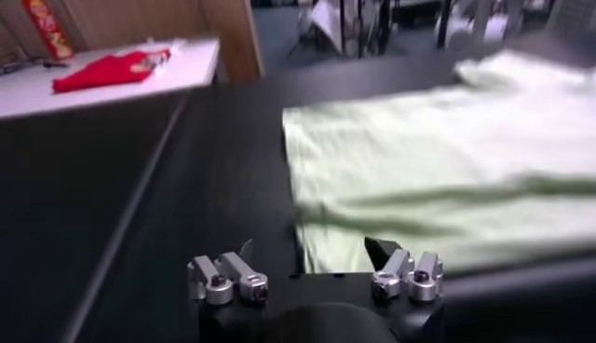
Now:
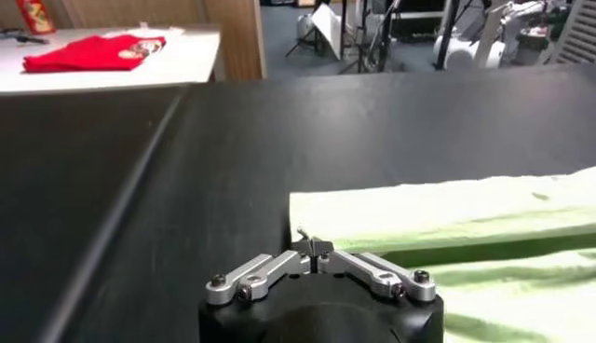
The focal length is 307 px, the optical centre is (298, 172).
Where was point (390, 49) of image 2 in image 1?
[391, 37]
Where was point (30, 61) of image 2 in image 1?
[57, 83]
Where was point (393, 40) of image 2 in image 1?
[394, 28]
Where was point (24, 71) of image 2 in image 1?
[53, 92]
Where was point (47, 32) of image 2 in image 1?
[67, 56]
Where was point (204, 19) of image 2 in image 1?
[204, 28]
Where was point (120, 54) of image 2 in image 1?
[132, 69]
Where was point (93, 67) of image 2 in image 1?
[110, 82]
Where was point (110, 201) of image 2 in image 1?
[134, 185]
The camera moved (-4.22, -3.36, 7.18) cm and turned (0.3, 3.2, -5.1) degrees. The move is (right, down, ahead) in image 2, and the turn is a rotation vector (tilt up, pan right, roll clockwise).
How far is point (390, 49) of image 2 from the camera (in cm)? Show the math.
In image 1: (391, 37)
Lens distortion: small
Without the rotation = (391, 37) rotated by (-0.3, -3.2, 5.1) degrees = (384, 49)
Parallax in x = 384 - 390 = -6 px, too small to triangulate
Estimated depth ≈ 337.5 cm
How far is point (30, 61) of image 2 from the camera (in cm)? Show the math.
In image 1: (57, 83)
Lens distortion: small
Without the rotation = (57, 83) rotated by (-0.3, -3.2, 5.1) degrees = (38, 58)
Parallax in x = 38 - 30 = 8 px, too small to triangulate
Estimated depth ≈ 68.1 cm
